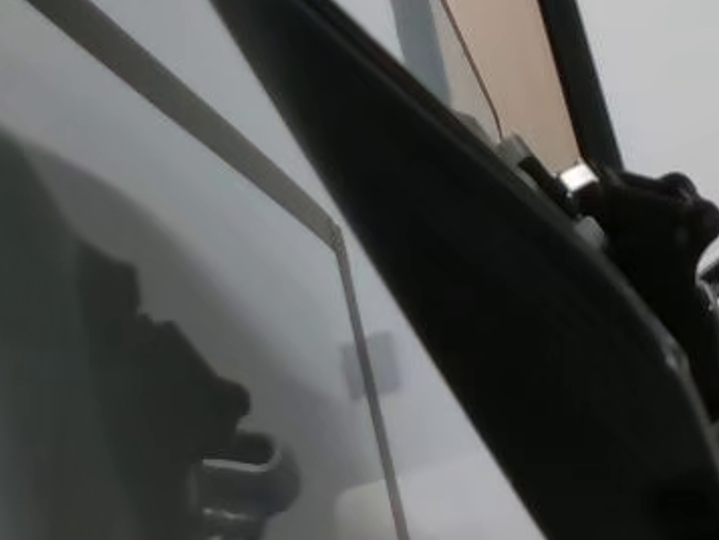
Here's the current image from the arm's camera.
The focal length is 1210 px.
camera to point (148, 408) distance pls
Point (148, 408) appears at a camera distance of 0.248 m.

Can you tell me which is farther away, point (61, 190) or point (226, 309)?
Comparing point (61, 190) with point (226, 309), the object at greater depth is point (226, 309).

What depth does the camera see point (248, 228) at?
Relative to the camera, point (248, 228) sits at a depth of 0.349 m.

For this image, determine the depth of point (206, 192).
From the lens, point (206, 192) is about 0.321 m away.

How far is point (200, 365) from me, looking through this camera?
The photo places point (200, 365) at a depth of 0.283 m.

